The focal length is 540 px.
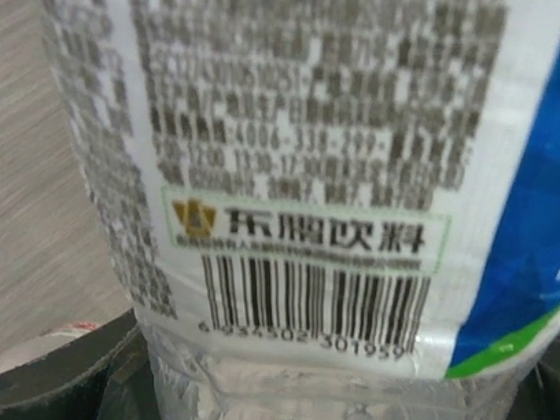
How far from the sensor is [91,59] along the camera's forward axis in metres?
0.059

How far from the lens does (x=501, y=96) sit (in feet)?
0.168

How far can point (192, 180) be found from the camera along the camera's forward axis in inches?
2.51

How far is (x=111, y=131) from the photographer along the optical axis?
0.063 meters

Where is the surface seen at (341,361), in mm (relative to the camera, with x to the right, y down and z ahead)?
(9, 22, 78)

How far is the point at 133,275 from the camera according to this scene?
7.6 centimetres

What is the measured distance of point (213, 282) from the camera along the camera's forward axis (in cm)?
7.2

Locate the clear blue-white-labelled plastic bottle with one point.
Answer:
[310,161]

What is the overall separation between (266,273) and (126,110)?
1.01 inches

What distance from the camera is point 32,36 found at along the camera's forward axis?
403 mm

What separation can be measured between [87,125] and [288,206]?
25 mm

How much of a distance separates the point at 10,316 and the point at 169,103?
0.368 metres

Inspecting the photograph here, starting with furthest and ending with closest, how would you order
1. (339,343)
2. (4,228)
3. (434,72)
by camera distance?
(4,228)
(339,343)
(434,72)

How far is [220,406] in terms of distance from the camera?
9.1 centimetres

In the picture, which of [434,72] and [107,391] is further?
[107,391]

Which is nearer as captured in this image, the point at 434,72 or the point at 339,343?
the point at 434,72

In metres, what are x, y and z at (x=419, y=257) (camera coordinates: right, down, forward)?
(0.017, 0.006, 0.064)

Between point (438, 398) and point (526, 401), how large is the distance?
14 mm
